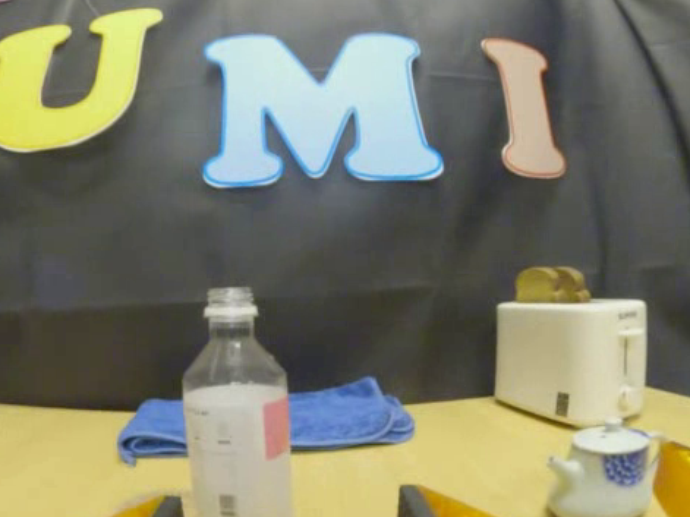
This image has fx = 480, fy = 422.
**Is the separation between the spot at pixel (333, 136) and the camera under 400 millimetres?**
no

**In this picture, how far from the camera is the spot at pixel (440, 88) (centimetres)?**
~77.1 centimetres

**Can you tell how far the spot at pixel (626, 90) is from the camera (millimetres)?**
~840 millimetres

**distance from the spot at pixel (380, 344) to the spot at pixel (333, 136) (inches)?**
~14.9 inches

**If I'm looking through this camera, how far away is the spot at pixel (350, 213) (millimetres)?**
~714 millimetres

